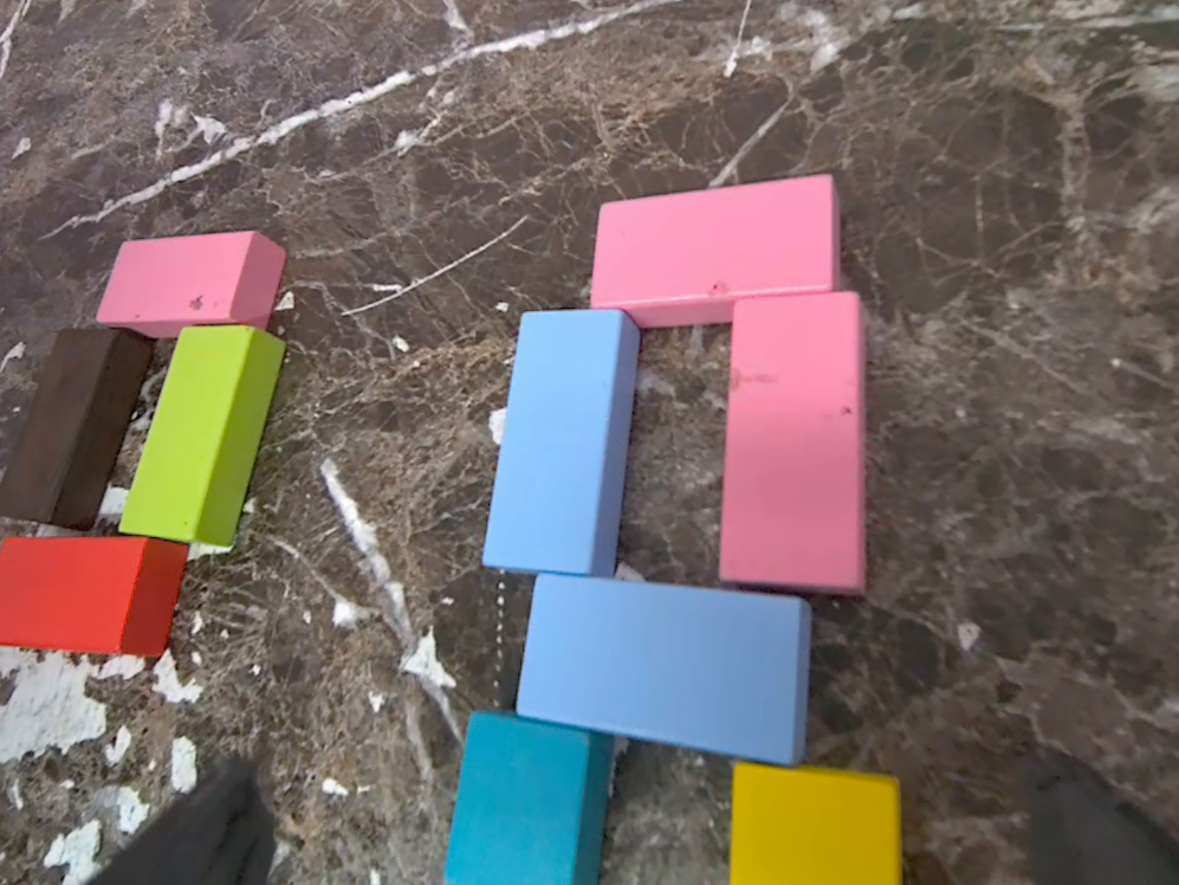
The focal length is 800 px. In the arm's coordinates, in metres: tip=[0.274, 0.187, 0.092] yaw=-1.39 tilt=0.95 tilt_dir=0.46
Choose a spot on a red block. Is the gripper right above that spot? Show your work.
Red block: pixel (79, 594)
Where the gripper would land: (770, 786)
Offset right in the image ≈ -0.197 m
Offset up in the image ≈ 0.042 m
Image right, in the arm's axes = (cos(yaw), sin(yaw)) = (cos(-1.39), sin(-1.39)) = (0.180, -0.984)
Image up, in the arm's axes = (-sin(yaw), cos(yaw)) = (0.984, 0.180)
Move = offset right × image right + offset up × image up = -0.197 × (0.180, -0.984) + 0.042 × (0.984, 0.180) = (0.006, 0.201) m
New position = tip + move = (0.274, 0.187) + (0.006, 0.201) = (0.280, 0.388) m
Distance to move = √(0.006² + 0.201²) = 0.201 m
Lined up (within 0.02 m)? 0.201 ≥ 0.02, so no
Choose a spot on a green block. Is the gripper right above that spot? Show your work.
Green block: pixel (206, 431)
Where the gripper would land: (770, 786)
Offset right in the image ≈ -0.162 m
Offset up in the image ≈ 0.083 m
Image right, in the arm's axes = (cos(yaw), sin(yaw)) = (cos(-1.39), sin(-1.39)) = (0.180, -0.984)
Image up, in the arm's axes = (-sin(yaw), cos(yaw)) = (0.984, 0.180)
Move = offset right × image right + offset up × image up = -0.162 × (0.180, -0.984) + 0.083 × (0.984, 0.180) = (0.053, 0.174) m
New position = tip + move = (0.274, 0.187) + (0.053, 0.174) = (0.327, 0.361) m
Distance to move = √(0.053² + 0.174²) = 0.182 m
Lined up (within 0.02 m)? 0.182 ≥ 0.02, so no
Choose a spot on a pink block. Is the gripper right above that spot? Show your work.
Pink block: pixel (797, 337)
Where the gripper would land: (770, 786)
Offset right in the image ≈ 0.012 m
Offset up in the image ≈ 0.084 m
Image right, in the arm's axes = (cos(yaw), sin(yaw)) = (cos(-1.39), sin(-1.39)) = (0.180, -0.984)
Image up, in the arm's axes = (-sin(yaw), cos(yaw)) = (0.984, 0.180)
Move = offset right × image right + offset up × image up = 0.012 × (0.180, -0.984) + 0.084 × (0.984, 0.180) = (0.085, 0.003) m
New position = tip + move = (0.274, 0.187) + (0.085, 0.003) = (0.359, 0.190) m
Distance to move = √(0.085² + 0.003²) = 0.085 m
Lined up (within 0.02 m)? 0.085 ≥ 0.02, so no
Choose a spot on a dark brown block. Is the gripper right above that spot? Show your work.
Dark brown block: pixel (95, 367)
Where the gripper would land: (770, 786)
Offset right in the image ≈ -0.214 m
Offset up in the image ≈ 0.109 m
Image right, in the arm's axes = (cos(yaw), sin(yaw)) = (cos(-1.39), sin(-1.39)) = (0.180, -0.984)
Image up, in the arm's axes = (-sin(yaw), cos(yaw)) = (0.984, 0.180)
Move = offset right × image right + offset up × image up = -0.214 × (0.180, -0.984) + 0.109 × (0.984, 0.180) = (0.069, 0.230) m
New position = tip + move = (0.274, 0.187) + (0.069, 0.230) = (0.343, 0.417) m
Distance to move = √(0.069² + 0.230²) = 0.240 m
Lined up (within 0.02 m)? 0.240 ≥ 0.02, so no
